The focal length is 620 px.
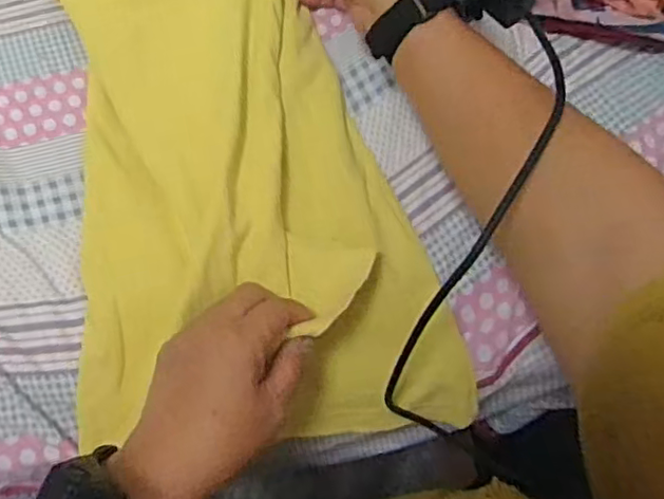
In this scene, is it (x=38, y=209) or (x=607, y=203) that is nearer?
(x=607, y=203)

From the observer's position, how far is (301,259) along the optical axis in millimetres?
434

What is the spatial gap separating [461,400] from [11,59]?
1.418 feet

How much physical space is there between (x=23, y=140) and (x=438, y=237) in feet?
1.06

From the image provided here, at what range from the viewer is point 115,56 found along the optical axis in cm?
45.6

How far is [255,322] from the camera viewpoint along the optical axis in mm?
351

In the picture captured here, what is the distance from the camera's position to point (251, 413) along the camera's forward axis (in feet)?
1.10

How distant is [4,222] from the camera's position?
42.6 centimetres

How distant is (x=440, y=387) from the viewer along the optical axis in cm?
45.4

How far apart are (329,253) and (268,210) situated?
0.168 feet

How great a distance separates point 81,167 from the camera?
445mm

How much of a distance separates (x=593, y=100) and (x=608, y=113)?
1.5 cm

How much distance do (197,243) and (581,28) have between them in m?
0.35

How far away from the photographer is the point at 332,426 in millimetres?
440

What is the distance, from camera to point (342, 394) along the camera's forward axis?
44.1cm

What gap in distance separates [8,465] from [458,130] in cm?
36.1

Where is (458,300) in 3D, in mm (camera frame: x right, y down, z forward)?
(85, 33, 466)

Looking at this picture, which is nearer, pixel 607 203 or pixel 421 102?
pixel 607 203

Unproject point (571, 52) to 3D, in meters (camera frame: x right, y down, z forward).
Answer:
(0.193, -0.165, 0.531)

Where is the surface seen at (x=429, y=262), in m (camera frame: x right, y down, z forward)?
(0.064, 0.006, 0.450)
